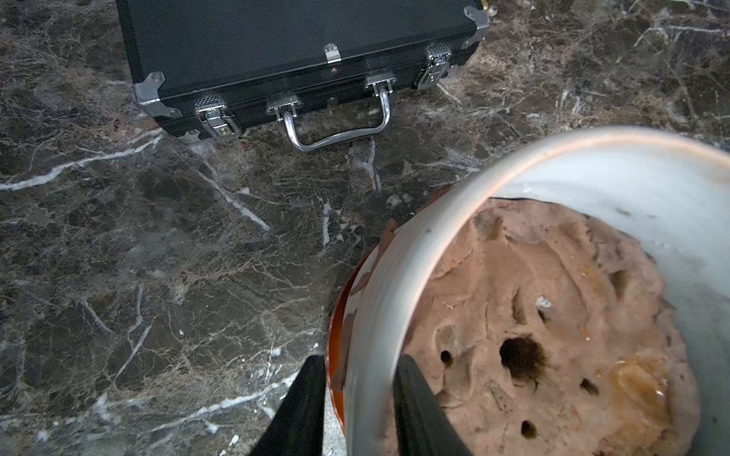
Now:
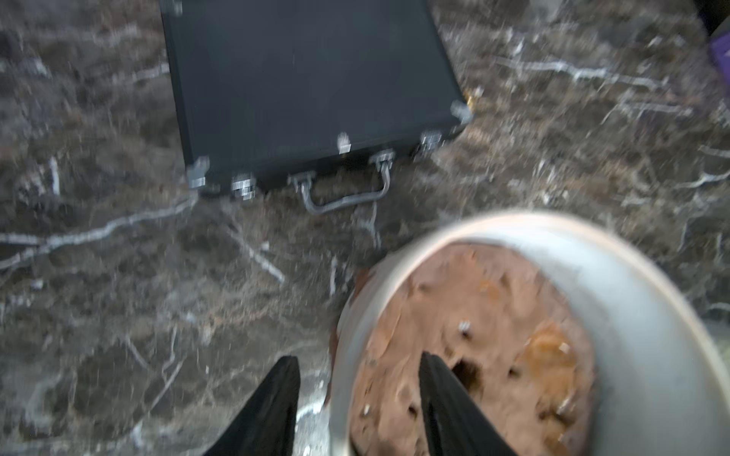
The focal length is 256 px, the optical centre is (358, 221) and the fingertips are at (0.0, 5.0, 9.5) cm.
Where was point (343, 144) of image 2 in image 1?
[333, 59]
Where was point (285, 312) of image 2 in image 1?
[271, 266]
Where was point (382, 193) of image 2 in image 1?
[381, 126]
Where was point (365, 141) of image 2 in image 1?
[359, 54]
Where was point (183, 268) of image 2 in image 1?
[147, 217]
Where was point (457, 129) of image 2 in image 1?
[469, 44]
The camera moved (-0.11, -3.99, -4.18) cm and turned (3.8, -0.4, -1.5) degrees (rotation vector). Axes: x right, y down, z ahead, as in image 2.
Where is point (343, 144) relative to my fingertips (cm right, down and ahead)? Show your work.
In image 1: (333, 59)
Lens distortion: small
With the camera's turn undone = (333, 59) rotated by (-3.8, 0.4, 1.5) degrees = (340, 81)
Shift in y = 81 - 144 = -63 px
Pixels from centre = 81 - 221 = -140 px
Depth = (focal length * move down - pixels from centre * move ahead) / shift = (256 * (-3.99) - (-140) * (-4.18)) / (-63) = (-1021.44 - 585.2) / (-63) = -1606.64 / (-63) = 25.5 cm
Right of the camera ≈ -1.5 cm
Down from the camera ≈ -7.1 cm
Offset = (right, down, depth) - fingertips = (-1.5, -7.1, 25.5) - (0.0, 5.0, 9.5) = (-1.5, -12.1, 16.0) cm
Between the fingers? no
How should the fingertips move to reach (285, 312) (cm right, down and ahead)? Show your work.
In image 1: (271, 266)
Lens distortion: small, but non-square pixels can throw off triangulation
Depth by eye ≈ 27.3 cm
Right of the camera ≈ -7.8 cm
Down from the camera ≈ 9.2 cm
Offset = (right, down, depth) - fingertips = (-7.8, 9.2, 27.3) - (0.0, 5.0, 9.5) = (-7.8, 4.2, 17.8) cm
Between the fingers? no
